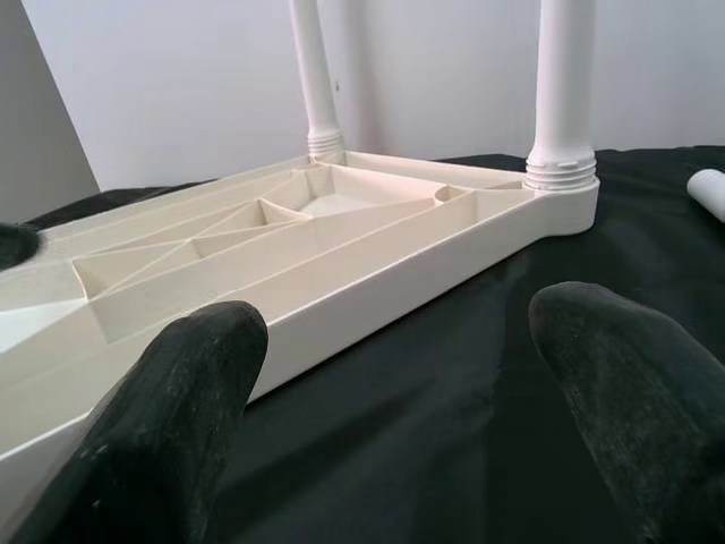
**The point at (425, 311) is how far from the camera?**
10.9in

**Please tell me the depth of the point at (707, 319) as seen from the camera.**
9.1in

**In terms of distance from the camera, does the point at (617, 261) exceed the point at (26, 116)? Write 1 for yes and 0 for no.**
0

**closer one? the point at (65, 76) / the point at (482, 400)**
The point at (482, 400)

